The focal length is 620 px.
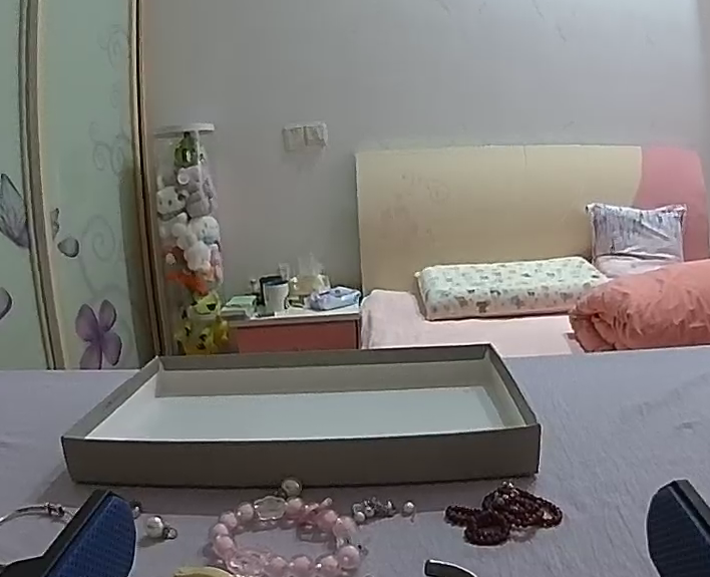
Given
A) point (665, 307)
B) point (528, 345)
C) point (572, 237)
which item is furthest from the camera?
point (572, 237)

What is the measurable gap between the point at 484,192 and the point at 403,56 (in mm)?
638

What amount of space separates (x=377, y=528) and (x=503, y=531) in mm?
71

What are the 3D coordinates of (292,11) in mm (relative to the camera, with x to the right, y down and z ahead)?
(-267, -1133, 2357)

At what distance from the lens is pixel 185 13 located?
2.371m

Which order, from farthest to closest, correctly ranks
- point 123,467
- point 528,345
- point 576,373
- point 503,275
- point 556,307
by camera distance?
point 503,275 → point 556,307 → point 528,345 → point 576,373 → point 123,467

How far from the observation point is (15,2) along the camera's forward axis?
1.461m

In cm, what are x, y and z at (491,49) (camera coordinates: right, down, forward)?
(54.3, -97.3, 234.6)

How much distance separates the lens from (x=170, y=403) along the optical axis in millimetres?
552

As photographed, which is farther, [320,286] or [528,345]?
[320,286]

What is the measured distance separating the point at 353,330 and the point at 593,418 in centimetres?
173.9

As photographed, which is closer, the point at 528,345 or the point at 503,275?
the point at 528,345

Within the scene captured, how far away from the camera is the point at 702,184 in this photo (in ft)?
7.554

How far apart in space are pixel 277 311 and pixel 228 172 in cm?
64.5

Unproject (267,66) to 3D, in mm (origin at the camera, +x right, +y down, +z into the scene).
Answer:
(-363, -900, 2396)

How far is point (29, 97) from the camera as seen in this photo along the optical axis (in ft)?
5.130

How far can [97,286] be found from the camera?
2.010m

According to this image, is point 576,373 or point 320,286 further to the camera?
point 320,286

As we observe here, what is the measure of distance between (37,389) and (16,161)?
1.207 meters

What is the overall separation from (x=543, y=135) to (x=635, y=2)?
30.19 inches

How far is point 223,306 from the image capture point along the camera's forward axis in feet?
7.462

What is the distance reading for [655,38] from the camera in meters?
2.293

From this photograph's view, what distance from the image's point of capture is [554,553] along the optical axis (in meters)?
0.283
